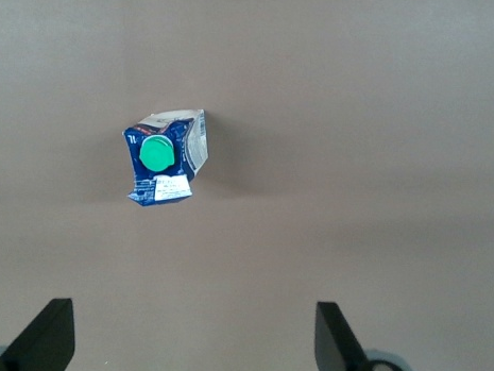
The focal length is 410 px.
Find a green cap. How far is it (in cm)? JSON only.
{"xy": [157, 155], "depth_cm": 39.2}
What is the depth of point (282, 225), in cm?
61.3
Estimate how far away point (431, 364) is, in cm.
65.9
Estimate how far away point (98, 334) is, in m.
0.653
